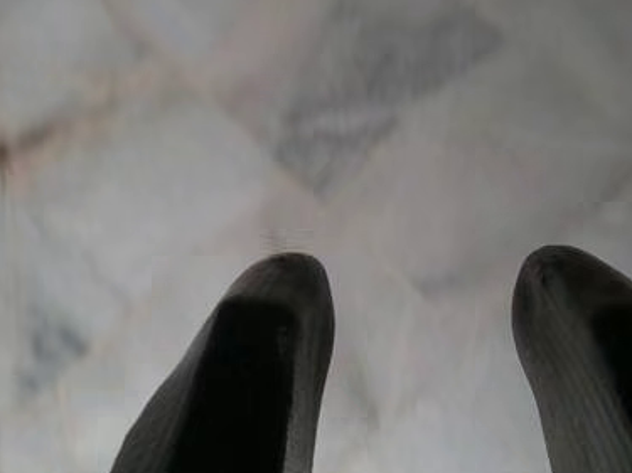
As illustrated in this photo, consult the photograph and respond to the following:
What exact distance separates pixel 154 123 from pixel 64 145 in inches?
4.67

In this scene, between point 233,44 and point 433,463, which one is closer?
point 433,463

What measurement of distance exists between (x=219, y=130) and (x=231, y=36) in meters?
0.113

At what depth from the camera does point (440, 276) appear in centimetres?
68.1

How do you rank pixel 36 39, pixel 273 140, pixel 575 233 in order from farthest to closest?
pixel 36 39 > pixel 273 140 > pixel 575 233

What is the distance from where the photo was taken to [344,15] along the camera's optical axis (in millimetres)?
767

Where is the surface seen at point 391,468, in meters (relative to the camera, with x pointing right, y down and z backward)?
(0.077, 0.235, -0.687)

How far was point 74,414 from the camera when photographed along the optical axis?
82.3 cm

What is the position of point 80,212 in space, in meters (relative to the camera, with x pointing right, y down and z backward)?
(-0.278, -0.028, -0.836)

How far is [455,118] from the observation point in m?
0.698

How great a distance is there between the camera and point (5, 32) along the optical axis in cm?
87.8

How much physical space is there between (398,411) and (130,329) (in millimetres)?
326

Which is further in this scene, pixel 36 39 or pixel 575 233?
pixel 36 39

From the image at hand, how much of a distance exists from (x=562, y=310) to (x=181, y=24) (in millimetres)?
807

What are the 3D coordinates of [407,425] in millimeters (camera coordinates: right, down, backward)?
(92, 190, -684)

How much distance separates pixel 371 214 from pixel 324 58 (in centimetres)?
19.1

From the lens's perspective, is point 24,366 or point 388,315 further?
point 24,366

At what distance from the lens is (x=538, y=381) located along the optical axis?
9.1cm

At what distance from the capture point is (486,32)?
72.0 cm

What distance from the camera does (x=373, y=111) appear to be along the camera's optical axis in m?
0.730

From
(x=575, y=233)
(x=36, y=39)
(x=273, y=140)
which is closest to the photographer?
(x=575, y=233)

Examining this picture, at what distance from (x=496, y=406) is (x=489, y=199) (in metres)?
0.204

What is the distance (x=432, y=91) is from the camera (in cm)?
71.3
